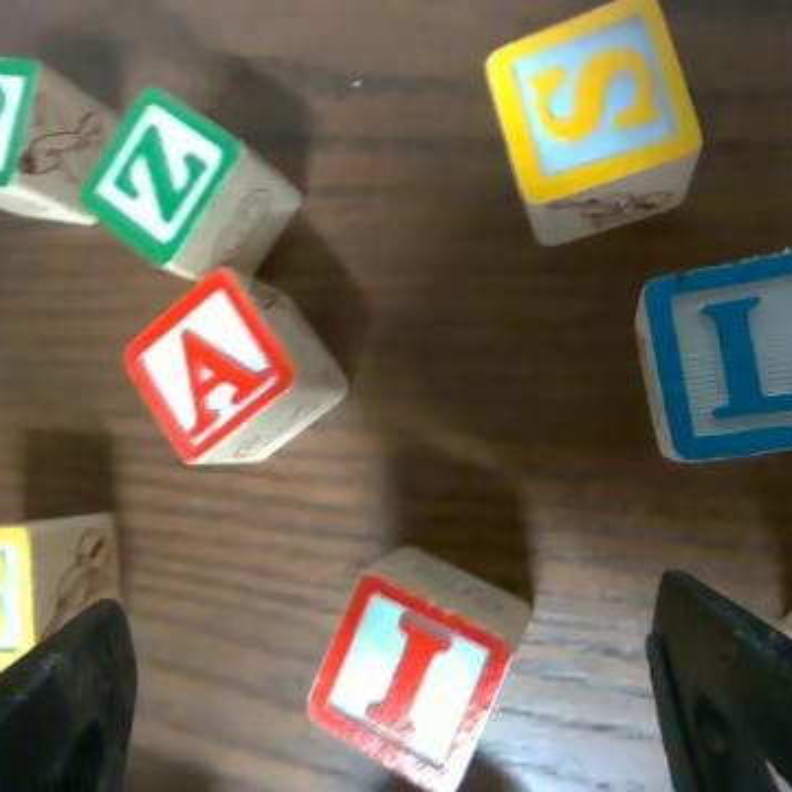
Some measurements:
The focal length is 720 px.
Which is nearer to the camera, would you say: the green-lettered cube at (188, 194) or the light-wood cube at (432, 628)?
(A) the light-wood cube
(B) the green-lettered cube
(A)

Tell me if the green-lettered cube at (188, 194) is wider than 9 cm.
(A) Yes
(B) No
(B)

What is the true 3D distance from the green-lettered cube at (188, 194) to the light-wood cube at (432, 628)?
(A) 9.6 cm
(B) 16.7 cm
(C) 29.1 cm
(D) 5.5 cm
(A)

